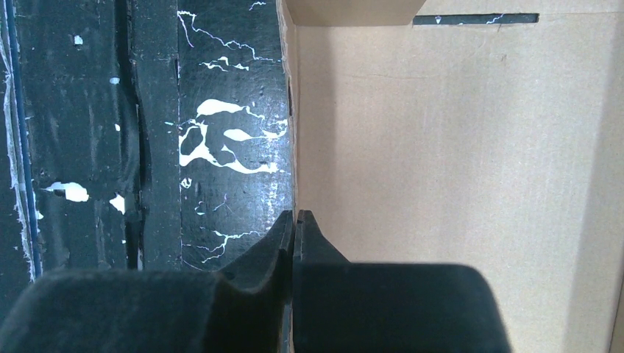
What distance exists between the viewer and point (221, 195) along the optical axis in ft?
0.617

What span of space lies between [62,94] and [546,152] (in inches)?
10.82

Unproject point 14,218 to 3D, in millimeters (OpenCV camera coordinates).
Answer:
(-190, 24, 201)

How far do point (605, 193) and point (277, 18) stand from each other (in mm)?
195

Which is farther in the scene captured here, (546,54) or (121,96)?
(121,96)

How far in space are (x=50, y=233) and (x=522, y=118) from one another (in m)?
0.289

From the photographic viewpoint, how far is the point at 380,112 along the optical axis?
0.169 m

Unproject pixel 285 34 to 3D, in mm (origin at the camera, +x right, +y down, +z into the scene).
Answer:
(-14, -73, 160)

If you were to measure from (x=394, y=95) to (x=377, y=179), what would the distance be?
0.147 feet

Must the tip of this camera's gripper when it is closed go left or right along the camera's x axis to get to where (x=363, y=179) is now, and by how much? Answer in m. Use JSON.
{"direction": "right", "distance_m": 0.036}

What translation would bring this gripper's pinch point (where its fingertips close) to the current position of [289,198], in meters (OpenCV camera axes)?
(-0.005, -0.007, 0.035)

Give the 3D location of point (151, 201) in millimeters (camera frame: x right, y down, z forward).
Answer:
(-101, 14, 198)

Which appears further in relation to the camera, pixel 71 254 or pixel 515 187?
pixel 71 254

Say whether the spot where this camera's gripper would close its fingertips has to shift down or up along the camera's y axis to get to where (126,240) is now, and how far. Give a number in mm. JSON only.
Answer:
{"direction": "down", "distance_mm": 21}

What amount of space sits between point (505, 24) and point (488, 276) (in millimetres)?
133

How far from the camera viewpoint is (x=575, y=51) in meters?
0.156

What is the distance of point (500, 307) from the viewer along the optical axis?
7.13 inches

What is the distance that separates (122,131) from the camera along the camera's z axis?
191 mm

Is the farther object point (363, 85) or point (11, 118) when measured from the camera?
point (11, 118)

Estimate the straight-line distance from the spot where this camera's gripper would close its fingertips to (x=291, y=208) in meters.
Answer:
0.036

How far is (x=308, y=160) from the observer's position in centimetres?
17.8

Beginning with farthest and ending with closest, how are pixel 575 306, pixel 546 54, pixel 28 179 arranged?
pixel 28 179, pixel 575 306, pixel 546 54

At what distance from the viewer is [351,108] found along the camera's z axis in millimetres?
170

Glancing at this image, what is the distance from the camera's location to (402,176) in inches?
6.82

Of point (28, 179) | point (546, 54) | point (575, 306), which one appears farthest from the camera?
point (28, 179)

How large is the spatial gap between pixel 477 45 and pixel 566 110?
5.6 centimetres

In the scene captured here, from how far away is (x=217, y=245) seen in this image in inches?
7.63
